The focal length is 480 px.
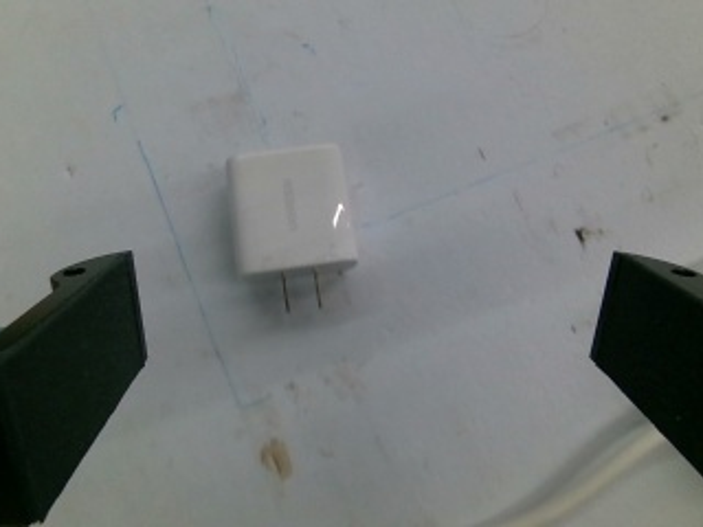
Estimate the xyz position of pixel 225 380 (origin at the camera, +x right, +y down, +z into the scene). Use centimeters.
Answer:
(-5.2, 4.8, 19.1)

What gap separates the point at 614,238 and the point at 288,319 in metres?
0.151

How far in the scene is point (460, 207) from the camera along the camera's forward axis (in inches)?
8.55

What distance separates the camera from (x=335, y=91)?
0.223 meters

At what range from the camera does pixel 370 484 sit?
189 mm

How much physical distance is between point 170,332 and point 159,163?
75mm

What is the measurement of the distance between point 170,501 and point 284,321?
3.23 inches

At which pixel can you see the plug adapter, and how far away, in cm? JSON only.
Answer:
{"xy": [291, 211], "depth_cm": 17.9}

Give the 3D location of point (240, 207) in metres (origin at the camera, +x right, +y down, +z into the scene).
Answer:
(-0.042, -0.021, 0.179)

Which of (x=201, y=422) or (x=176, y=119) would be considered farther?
(x=176, y=119)

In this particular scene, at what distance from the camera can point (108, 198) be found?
0.660 feet

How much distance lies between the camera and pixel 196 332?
0.635 feet

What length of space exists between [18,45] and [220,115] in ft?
0.334

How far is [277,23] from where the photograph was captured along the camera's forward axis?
0.228 meters

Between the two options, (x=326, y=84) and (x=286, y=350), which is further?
(x=326, y=84)

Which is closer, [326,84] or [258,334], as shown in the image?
[258,334]

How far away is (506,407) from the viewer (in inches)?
7.92

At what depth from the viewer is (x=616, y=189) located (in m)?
0.227
